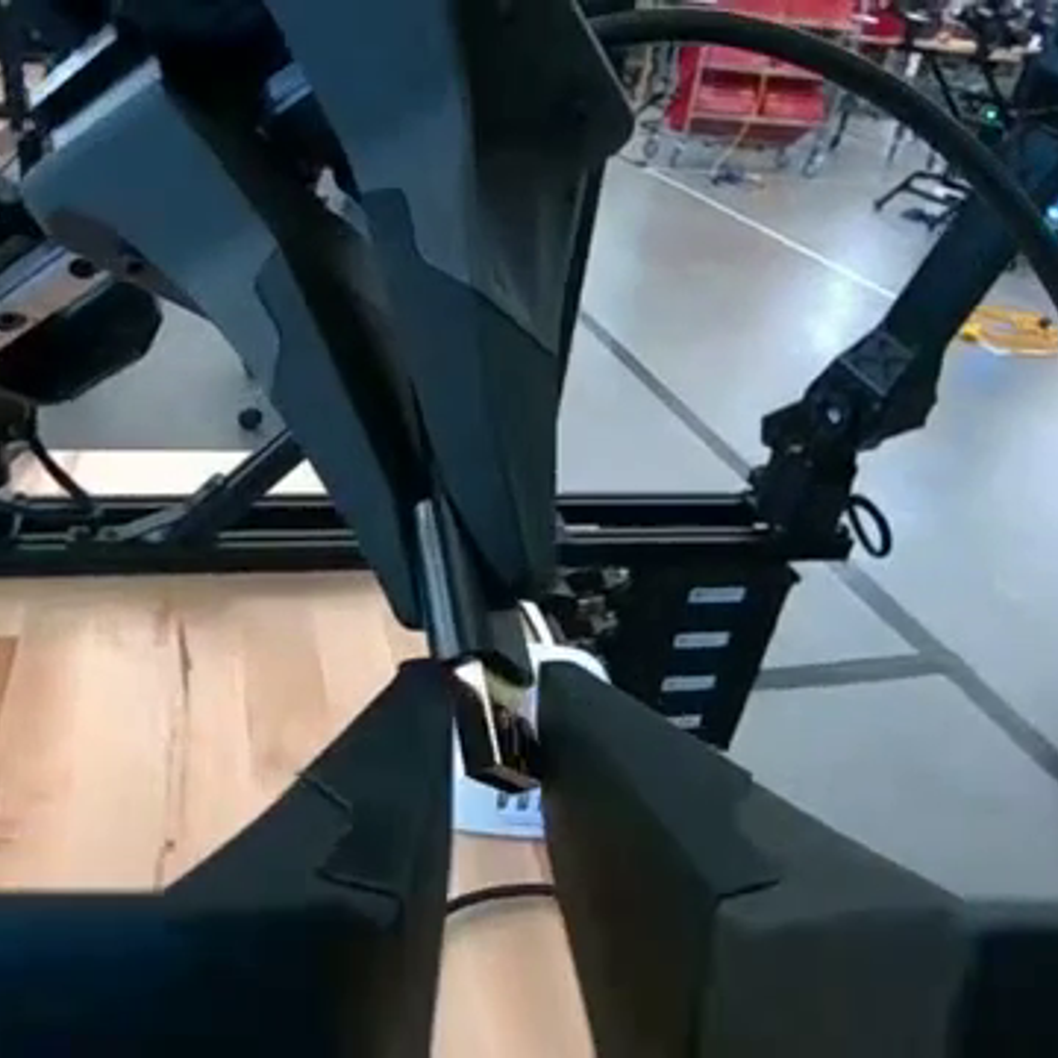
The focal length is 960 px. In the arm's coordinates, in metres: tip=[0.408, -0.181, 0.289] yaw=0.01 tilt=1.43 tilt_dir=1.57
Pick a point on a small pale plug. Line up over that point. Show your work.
Small pale plug: pixel (492, 715)
Where the gripper would land: (494, 702)
Error right in the image ~ -0.001 m
Error up in the image ~ -0.005 m
Image right, in the arm's axes = (cos(yaw), sin(yaw)) = (cos(0.01), sin(0.01)) = (1.000, 0.010)
Image up, in the arm's axes = (-sin(yaw), cos(yaw)) = (-0.010, 1.000)
Move = error right * image right + error up * image up = -0.001 * (1.000, 0.010) + (-0.005) * (-0.010, 1.000) = (-0.001, -0.005) m
New position = tip + move = (0.408, -0.181) + (-0.001, -0.005) = (0.407, -0.186) m
Distance to move = sqrt((-0.001)**2 + (-0.005)**2) = 0.005 m
Lined up before moving (within 0.02 m)? 0.005 < 0.02, so yes
